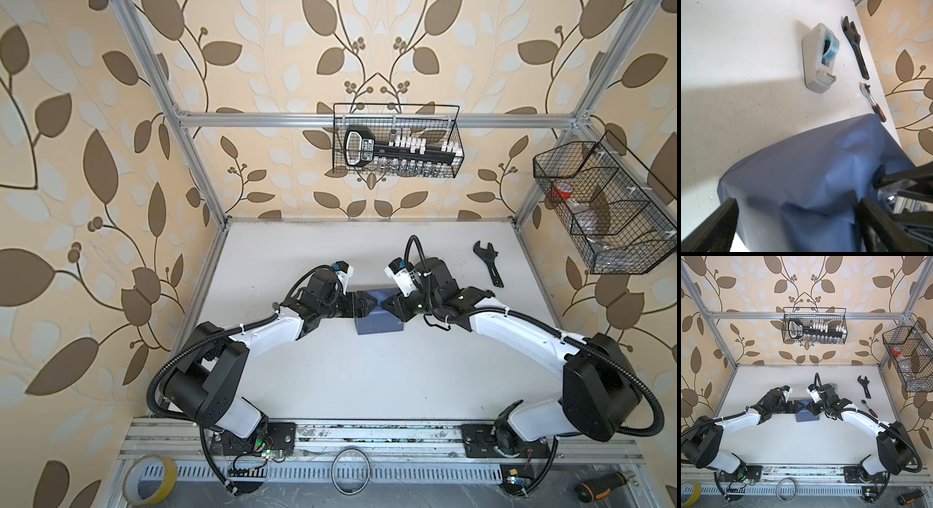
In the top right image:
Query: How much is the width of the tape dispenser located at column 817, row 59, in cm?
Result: Approximately 6.6 cm.
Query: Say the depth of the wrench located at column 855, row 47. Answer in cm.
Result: Maybe 45.5 cm.
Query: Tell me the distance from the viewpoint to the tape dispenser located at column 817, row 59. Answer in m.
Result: Looks like 0.266 m.
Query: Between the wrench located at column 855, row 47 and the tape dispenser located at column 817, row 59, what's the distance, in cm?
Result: Roughly 26.7 cm in a straight line.
